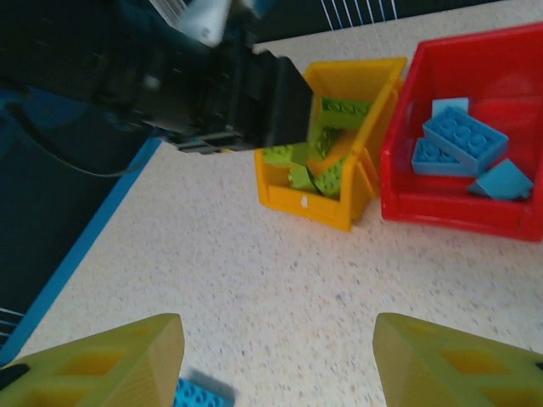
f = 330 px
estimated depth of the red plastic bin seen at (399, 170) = 302 mm
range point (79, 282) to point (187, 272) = 231 mm
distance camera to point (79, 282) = 535 mm
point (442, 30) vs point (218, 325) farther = Point (442, 30)
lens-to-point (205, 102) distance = 191 mm
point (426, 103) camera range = 339 mm
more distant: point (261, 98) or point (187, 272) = Point (187, 272)
